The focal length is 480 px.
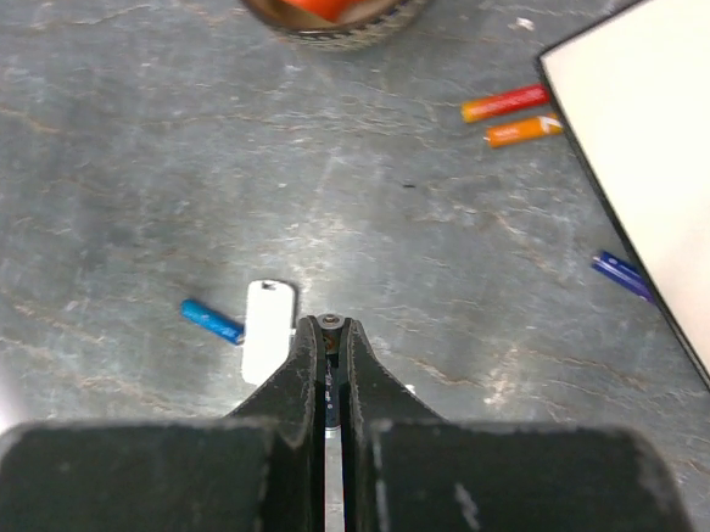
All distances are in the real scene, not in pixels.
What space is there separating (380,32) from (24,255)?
10.85 inches

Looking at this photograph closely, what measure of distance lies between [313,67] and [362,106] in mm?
39

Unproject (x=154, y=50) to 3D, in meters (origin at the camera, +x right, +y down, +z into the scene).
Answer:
(-0.129, -0.138, 0.300)

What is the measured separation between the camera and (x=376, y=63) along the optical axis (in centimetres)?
26.8

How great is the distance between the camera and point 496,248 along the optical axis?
25.1 centimetres

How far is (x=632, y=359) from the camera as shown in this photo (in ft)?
0.772

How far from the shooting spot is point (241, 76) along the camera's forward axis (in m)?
0.286

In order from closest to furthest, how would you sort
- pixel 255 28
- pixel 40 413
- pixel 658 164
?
1. pixel 658 164
2. pixel 255 28
3. pixel 40 413

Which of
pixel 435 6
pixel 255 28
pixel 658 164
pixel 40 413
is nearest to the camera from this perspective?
pixel 658 164

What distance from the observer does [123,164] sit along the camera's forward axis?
30.2 centimetres

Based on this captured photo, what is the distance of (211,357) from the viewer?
0.931 ft

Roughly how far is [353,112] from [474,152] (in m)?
0.071

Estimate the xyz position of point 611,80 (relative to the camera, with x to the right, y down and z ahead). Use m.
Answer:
(0.120, -0.087, 0.226)

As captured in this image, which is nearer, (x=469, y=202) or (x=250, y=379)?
(x=469, y=202)

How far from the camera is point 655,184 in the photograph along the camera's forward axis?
22.5cm

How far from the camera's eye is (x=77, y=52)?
0.313 meters

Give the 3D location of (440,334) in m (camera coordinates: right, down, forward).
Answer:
(0.045, 0.036, 0.256)

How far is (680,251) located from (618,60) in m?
0.093

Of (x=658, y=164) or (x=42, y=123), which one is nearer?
(x=658, y=164)

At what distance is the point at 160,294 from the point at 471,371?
19.2 centimetres

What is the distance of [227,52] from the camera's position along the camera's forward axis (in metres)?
0.289

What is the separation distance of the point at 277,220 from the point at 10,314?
8.09 inches

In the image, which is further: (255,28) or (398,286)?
(255,28)
